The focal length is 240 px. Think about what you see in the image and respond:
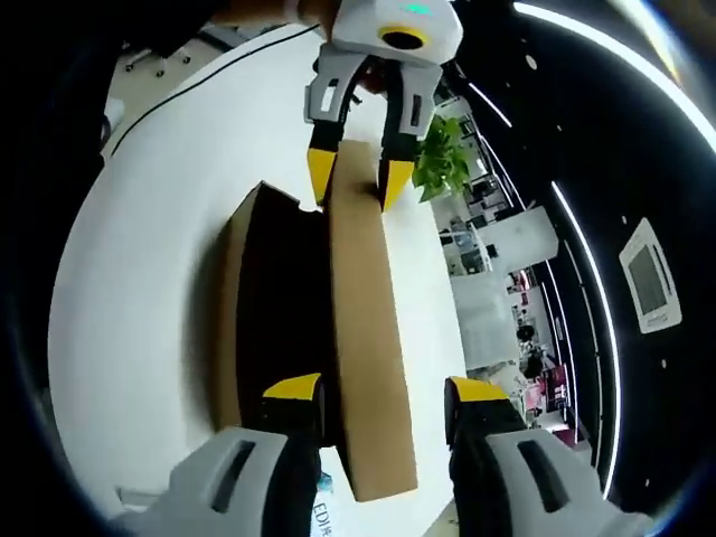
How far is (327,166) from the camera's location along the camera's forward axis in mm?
159

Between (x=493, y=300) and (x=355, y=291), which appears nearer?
(x=355, y=291)

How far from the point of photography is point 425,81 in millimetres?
135

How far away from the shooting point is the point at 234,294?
0.639ft

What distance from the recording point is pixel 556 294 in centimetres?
430.9

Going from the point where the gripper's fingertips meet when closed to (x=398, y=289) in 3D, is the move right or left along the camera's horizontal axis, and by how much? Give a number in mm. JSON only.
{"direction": "right", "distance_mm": 56}

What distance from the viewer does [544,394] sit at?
2395mm

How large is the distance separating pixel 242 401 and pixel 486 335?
1068 mm

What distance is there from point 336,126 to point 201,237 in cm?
22.6

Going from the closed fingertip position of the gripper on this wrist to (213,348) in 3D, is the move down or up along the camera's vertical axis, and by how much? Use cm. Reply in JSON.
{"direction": "down", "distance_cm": 3.1}

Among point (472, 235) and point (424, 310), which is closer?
point (424, 310)

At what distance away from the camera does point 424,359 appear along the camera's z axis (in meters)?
0.625

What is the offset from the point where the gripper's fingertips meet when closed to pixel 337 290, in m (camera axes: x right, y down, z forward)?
(-0.032, -0.046, 0.007)

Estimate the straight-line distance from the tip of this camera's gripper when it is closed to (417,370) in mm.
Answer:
501

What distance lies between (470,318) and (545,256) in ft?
16.235

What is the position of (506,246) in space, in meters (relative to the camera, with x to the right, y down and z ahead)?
(3.154, -0.647, 4.964)

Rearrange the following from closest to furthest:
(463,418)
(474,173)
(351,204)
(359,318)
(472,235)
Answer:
(463,418) → (359,318) → (351,204) → (472,235) → (474,173)

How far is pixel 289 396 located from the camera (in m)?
0.081

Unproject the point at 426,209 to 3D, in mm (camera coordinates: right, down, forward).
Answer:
(269, -324, 1141)

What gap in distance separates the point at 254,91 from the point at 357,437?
651 millimetres

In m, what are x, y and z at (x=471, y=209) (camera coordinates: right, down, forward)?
(2.374, -1.555, 5.233)

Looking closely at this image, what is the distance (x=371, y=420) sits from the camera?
0.106 metres

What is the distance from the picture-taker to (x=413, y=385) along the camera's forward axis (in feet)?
1.761

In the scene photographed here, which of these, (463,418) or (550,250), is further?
(550,250)

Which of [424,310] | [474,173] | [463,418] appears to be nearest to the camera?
[463,418]

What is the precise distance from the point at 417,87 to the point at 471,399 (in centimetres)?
20.3
